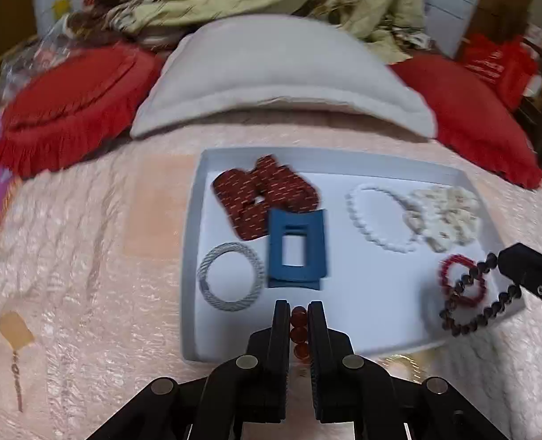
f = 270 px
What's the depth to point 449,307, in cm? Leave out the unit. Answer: 19.2
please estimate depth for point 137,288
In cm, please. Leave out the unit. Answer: 20.8
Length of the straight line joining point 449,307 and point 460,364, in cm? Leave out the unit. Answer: 6.2
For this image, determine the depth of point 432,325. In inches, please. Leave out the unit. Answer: 8.0
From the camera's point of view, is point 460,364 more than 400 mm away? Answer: no
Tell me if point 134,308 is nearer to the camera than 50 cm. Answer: yes
